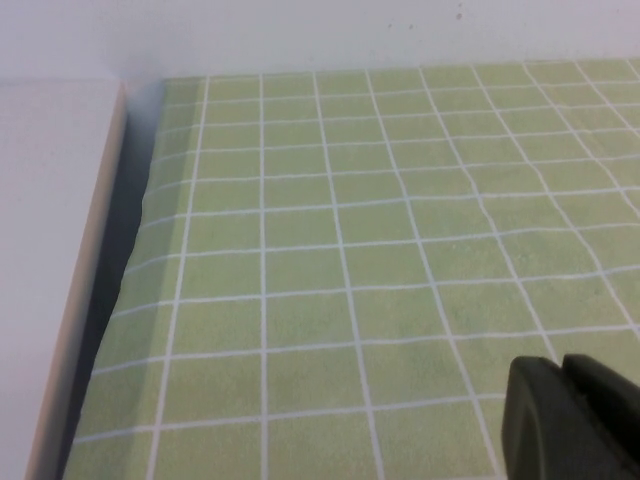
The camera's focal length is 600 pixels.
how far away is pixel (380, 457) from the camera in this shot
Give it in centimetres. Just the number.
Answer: 28.1
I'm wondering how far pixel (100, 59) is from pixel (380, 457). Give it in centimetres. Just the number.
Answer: 47.6
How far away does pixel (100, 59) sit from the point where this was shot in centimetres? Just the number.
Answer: 58.5
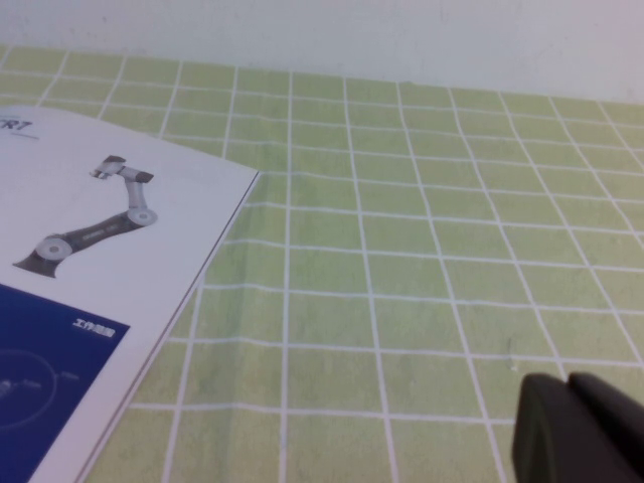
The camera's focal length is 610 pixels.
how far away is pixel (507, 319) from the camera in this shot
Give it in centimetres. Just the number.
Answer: 34.8
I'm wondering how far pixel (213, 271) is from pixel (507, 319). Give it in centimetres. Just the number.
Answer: 16.9
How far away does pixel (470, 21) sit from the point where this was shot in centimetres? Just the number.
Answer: 53.2
